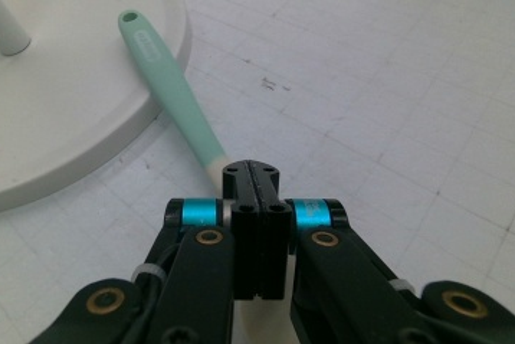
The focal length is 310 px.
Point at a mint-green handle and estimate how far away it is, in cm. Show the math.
Position in the image: (171, 89)
Edges: (155, 96), (185, 78)
Size in the image = sqrt((185 - 155)^2 + (96 - 78)^2) = 35 px
True size ≈ 1.6 cm
Distance = focal length * true size / size in the image = 310 * 1.6 / 35 = 14.2 cm
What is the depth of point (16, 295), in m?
0.12
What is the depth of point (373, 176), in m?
0.13
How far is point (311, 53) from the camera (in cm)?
17.0
